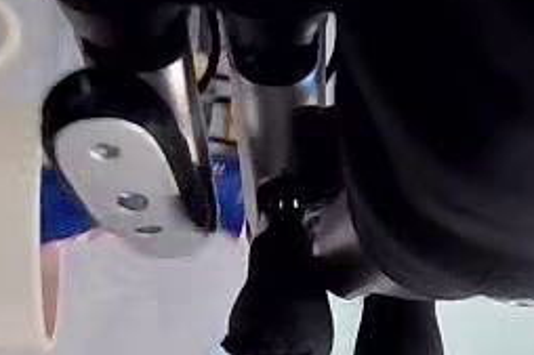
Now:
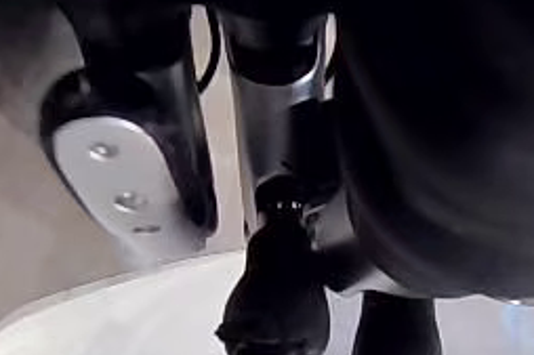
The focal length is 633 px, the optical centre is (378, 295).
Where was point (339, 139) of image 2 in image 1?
on the gripper
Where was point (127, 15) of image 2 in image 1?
on the gripper
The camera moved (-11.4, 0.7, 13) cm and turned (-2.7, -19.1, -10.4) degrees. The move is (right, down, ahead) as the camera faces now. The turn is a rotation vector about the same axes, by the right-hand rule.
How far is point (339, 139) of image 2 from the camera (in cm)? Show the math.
In image 1: it moves with the camera, so can't triangulate
Depth by eye: about 7.2 cm
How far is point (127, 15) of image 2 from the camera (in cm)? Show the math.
In image 1: it moves with the camera, so can't triangulate
Depth by eye: about 7.5 cm
